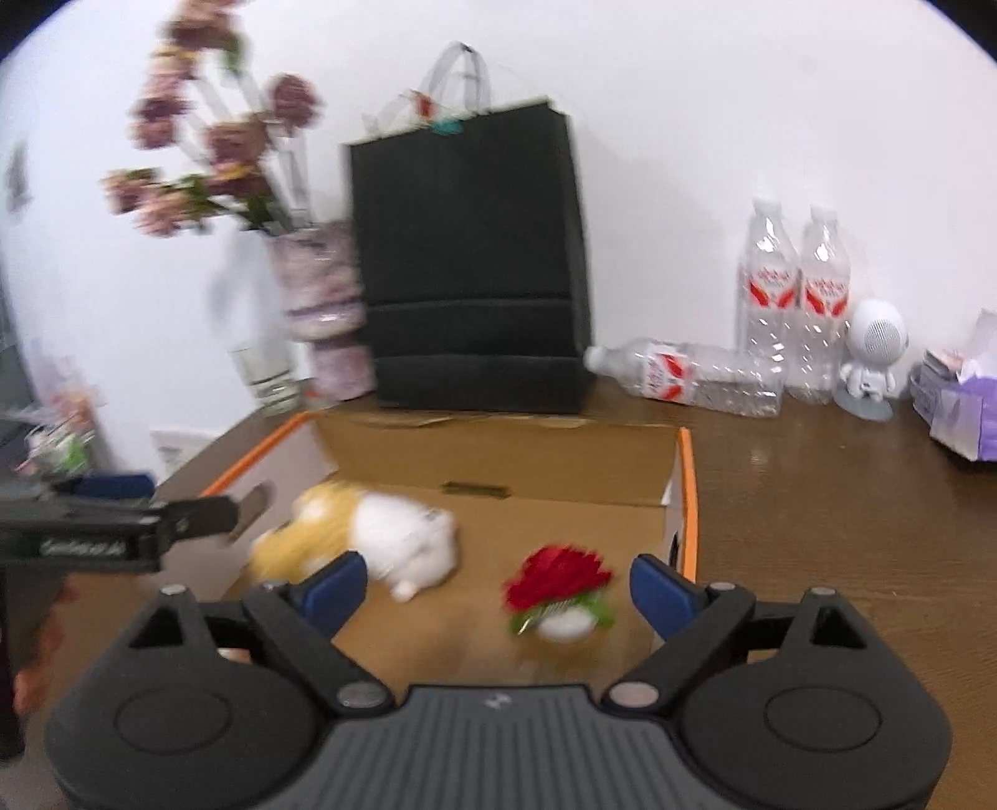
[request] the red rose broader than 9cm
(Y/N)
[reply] N
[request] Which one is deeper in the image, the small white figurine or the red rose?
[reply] small white figurine
